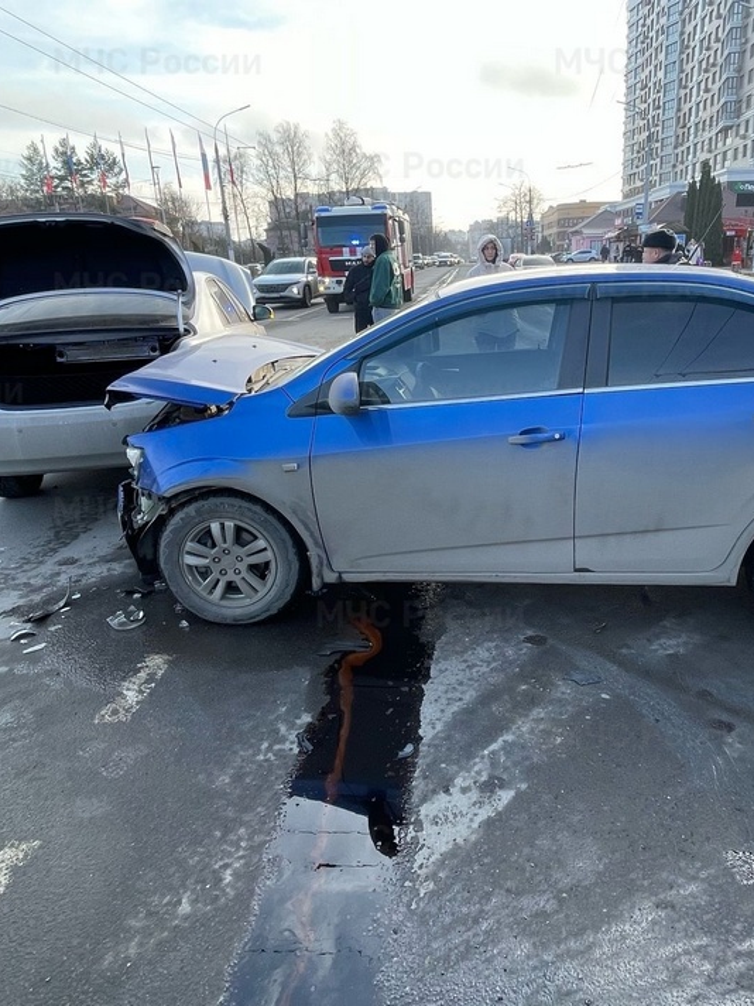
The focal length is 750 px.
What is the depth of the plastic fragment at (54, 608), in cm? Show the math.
Endpoints: (24, 623), (72, 579)
Real span ~ 36.5 cm
Apparent span = sqrt((72 - 24)**2 + (623 - 579)**2) = 65 px
Distance = focal length * real span / apparent span = 750 * 36.5 / 65 = 421.2 cm
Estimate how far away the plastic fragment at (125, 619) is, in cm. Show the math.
Endpoints: (110, 627), (143, 611)
Real span ~ 20.3 cm
Apparent span = sqrt((143 - 110)**2 + (627 - 611)**2) = 37 px
Distance = focal length * real span / apparent span = 750 * 20.3 / 37 = 411.5 cm
